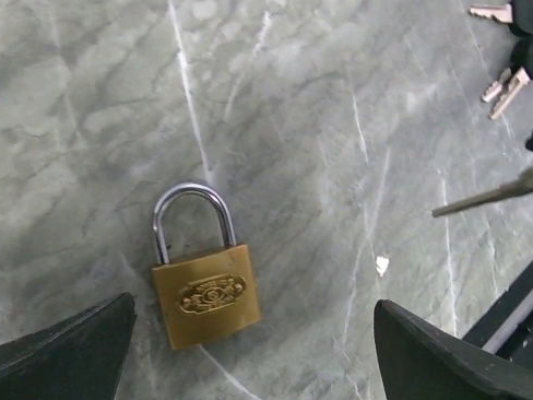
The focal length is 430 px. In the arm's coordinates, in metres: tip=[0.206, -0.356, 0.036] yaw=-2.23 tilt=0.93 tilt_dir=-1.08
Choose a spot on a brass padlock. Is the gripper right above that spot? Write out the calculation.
Brass padlock: pixel (208, 292)
Where the gripper would land: (236, 301)
Error right in the picture: about -0.011 m
Error up in the picture: about 0.004 m
Picture right, in the arm's axes = (cos(yaw), sin(yaw)) = (cos(-2.23), sin(-2.23)) = (-0.612, -0.790)
Picture up, in the arm's axes = (-sin(yaw), cos(yaw)) = (0.790, -0.612)
Move = error right * picture right + error up * picture up = -0.011 * (-0.612, -0.790) + 0.004 * (0.790, -0.612) = (0.010, 0.006) m
New position = tip + move = (0.206, -0.356) + (0.010, 0.006) = (0.216, -0.350) m
Length of the move = sqrt(0.010^2 + 0.006^2) = 0.012 m
Lined up (within 0.02 m)? 0.012 < 0.02, so yes
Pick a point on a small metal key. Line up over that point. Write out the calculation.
Small metal key: pixel (523, 13)
Where the gripper would land: (236, 301)
Error right in the picture: about 0.168 m
Error up in the picture: about 0.147 m
Picture right, in the arm's axes = (cos(yaw), sin(yaw)) = (cos(-2.23), sin(-2.23)) = (-0.612, -0.790)
Picture up, in the arm's axes = (-sin(yaw), cos(yaw)) = (0.790, -0.612)
Move = error right * picture right + error up * picture up = 0.168 * (-0.612, -0.790) + 0.147 * (0.790, -0.612) = (0.013, -0.223) m
New position = tip + move = (0.206, -0.356) + (0.013, -0.223) = (0.219, -0.579) m
Length of the move = sqrt(0.013^2 + (-0.223)^2) = 0.223 m
Lined up before moving (within 0.02 m)? 0.223 >= 0.02, so no
